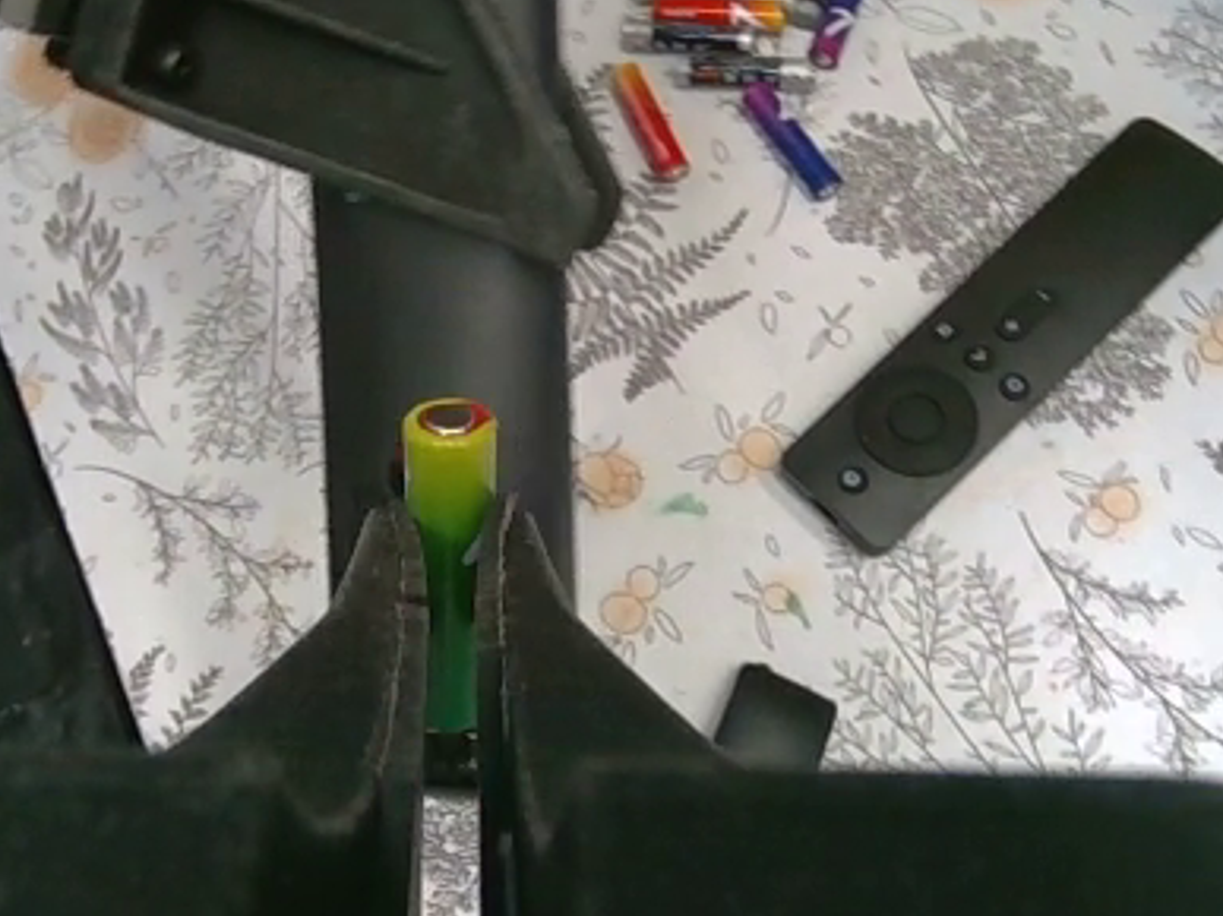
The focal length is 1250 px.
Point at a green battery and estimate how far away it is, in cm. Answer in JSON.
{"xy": [447, 431], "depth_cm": 13.6}
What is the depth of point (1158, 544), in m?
0.32
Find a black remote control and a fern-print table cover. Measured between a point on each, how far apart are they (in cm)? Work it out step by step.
Black remote control: pixel (952, 390), depth ≈ 33.6 cm
Fern-print table cover: pixel (1113, 604), depth ≈ 32.0 cm
Gap across the image ≈ 6.6 cm
Depth gap = 33.6 - 32.0 = 1.6 cm
Total distance = √(gap across the image² + depth gap²) = √(6.6² + 1.6²) = 6.8 cm
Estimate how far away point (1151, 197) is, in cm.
34.6
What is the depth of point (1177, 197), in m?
0.34
